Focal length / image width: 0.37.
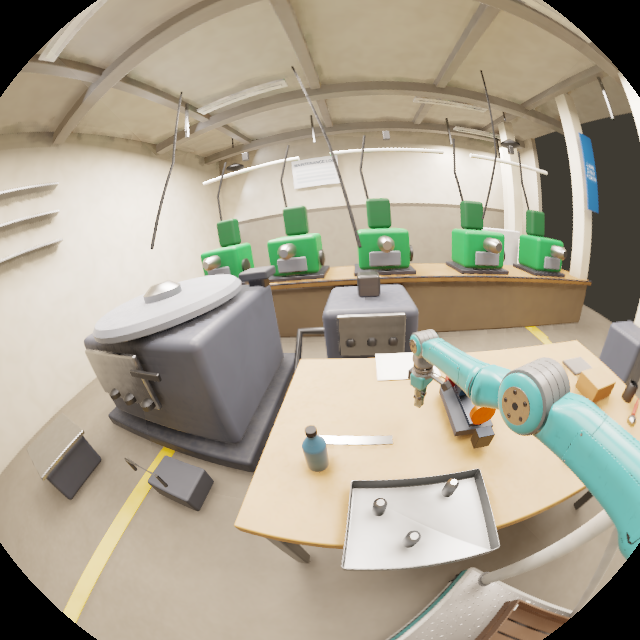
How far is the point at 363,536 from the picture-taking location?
1.328 ft

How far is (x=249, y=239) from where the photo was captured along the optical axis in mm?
6865

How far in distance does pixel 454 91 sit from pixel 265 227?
6.11m

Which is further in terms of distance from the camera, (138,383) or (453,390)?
(138,383)

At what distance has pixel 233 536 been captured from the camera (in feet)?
2.92

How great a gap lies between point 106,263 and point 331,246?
5.67 meters

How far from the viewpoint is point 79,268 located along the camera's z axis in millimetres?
2236

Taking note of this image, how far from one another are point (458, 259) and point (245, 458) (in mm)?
3274

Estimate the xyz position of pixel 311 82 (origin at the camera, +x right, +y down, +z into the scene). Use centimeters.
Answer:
(-13.8, -386.5, 242.2)

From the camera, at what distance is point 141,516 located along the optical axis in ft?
2.85

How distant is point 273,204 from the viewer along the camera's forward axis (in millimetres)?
6321

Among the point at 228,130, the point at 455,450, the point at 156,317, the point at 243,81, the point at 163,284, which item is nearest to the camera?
the point at 455,450

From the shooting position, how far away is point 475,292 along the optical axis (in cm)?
254.6

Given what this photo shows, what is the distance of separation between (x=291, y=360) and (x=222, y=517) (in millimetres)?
1667

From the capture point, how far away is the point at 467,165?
15.998 feet

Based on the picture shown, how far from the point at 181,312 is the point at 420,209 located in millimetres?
6579

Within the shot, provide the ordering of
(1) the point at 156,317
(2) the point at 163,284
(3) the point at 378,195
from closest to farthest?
(1) the point at 156,317 → (2) the point at 163,284 → (3) the point at 378,195

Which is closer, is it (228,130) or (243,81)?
(243,81)

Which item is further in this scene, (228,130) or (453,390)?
(228,130)

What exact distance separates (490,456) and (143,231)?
559.4 cm

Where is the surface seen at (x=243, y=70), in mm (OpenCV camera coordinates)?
(-1125, -3669, 1902)

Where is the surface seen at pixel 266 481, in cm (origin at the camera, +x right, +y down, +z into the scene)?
(-16.5, 49.8, 59.3)

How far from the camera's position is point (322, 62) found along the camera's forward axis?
6.471 ft
